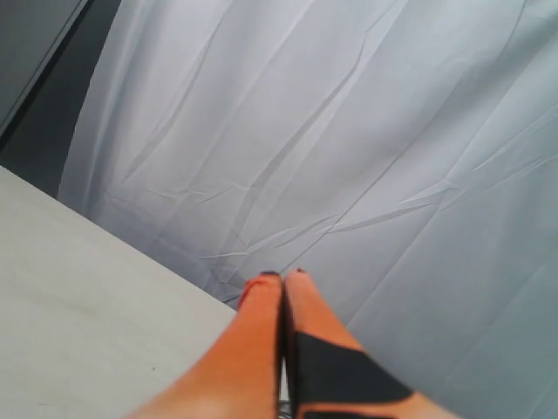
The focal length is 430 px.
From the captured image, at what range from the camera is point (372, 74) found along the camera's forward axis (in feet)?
2.39

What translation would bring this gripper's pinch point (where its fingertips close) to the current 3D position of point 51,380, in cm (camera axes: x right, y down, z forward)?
(-20.1, 13.5, 26.2)

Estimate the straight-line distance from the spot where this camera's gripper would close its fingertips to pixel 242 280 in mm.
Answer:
713

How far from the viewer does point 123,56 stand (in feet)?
2.36

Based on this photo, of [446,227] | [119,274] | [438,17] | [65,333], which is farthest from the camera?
[446,227]

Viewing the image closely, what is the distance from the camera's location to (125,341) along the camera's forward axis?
19.17 inches

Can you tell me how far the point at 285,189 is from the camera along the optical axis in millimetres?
776

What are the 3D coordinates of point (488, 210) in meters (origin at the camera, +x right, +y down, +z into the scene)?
(0.391, 0.039, 0.803)

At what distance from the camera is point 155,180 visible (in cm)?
75.2

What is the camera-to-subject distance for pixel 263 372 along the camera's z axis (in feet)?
0.23

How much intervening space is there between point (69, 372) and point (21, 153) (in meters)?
0.74

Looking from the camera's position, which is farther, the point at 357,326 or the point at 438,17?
the point at 357,326

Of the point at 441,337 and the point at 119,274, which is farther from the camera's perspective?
the point at 441,337

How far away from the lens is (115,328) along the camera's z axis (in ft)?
1.62

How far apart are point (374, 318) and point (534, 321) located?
32.5 centimetres

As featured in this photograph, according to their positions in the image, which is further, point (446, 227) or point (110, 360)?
point (446, 227)

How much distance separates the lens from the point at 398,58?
0.72m

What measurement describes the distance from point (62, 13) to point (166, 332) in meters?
0.74

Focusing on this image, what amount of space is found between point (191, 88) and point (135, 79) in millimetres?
94

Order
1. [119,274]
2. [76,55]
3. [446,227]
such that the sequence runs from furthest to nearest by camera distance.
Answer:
[76,55] → [446,227] → [119,274]

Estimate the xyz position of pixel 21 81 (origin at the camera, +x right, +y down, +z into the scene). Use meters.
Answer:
(-0.562, -0.237, 0.951)

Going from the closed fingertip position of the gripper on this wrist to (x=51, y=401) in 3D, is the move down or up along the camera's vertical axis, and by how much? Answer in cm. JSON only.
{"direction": "down", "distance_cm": 14.5}

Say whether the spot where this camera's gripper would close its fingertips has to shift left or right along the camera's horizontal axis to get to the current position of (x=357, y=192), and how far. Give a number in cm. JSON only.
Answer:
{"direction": "right", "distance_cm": 14.5}

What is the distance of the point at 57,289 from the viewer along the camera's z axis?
1.612 ft

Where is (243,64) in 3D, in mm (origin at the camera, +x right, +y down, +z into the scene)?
(-56, -208, 710)

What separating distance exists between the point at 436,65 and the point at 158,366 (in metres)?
0.62

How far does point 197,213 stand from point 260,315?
2.287 ft
